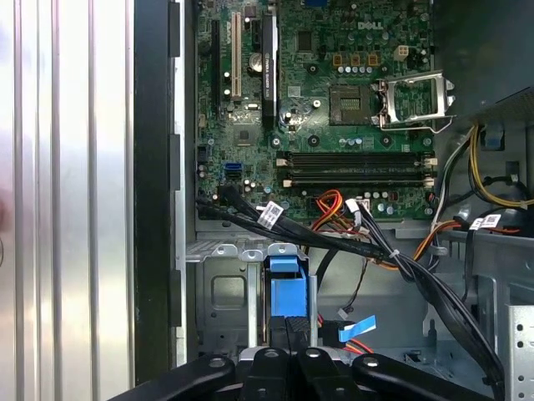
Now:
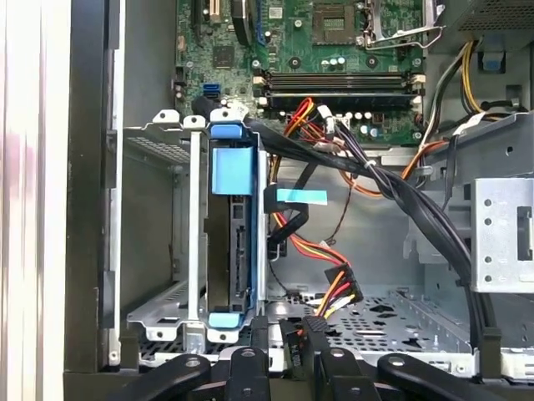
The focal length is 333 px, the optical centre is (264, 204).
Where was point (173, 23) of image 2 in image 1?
[192, 100]
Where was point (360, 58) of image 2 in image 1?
[375, 137]
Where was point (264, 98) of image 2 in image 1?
[289, 181]
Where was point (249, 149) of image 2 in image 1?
[303, 280]
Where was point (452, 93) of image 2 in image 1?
[459, 169]
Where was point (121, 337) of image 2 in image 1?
out of view
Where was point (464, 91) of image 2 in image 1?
[472, 173]
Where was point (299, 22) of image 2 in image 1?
[318, 102]
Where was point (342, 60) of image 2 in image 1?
[359, 140]
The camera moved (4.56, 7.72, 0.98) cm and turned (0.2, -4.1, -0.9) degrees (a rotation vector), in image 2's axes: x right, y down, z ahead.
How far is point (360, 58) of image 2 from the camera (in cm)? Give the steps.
Match in image 1: (375, 137)
Lens distortion: small
Corrected for the turn = (375, 137) rotated by (-0.2, 4.1, 0.9) degrees = (403, 138)
Disparity in y = 138 - 58 = 80 px
Pixels from centre = 138 - 204 = -66 px
Depth = (focal length · move down - pixels from centre · move ahead) / disparity = (333 · 7.72 - (-66) · 0.98) / 80 = (2570.76 - (-64.68)) / 80 = 2635.44 / 80 = 32.9 cm
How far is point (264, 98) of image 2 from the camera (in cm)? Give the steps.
Match in image 1: (289, 181)
Lens distortion: small
Corrected for the turn = (289, 181) rotated by (-0.2, 4.1, 0.9) degrees = (313, 183)
Disparity in y = 183 - 98 = 85 px
Pixels from centre = 183 - 204 = -21 px
Depth = (focal length · move down - pixels from centre · move ahead) / disparity = (333 · 7.72 - (-21) · 0.98) / 85 = (2570.76 - (-20.58)) / 85 = 2591.34 / 85 = 30.5 cm
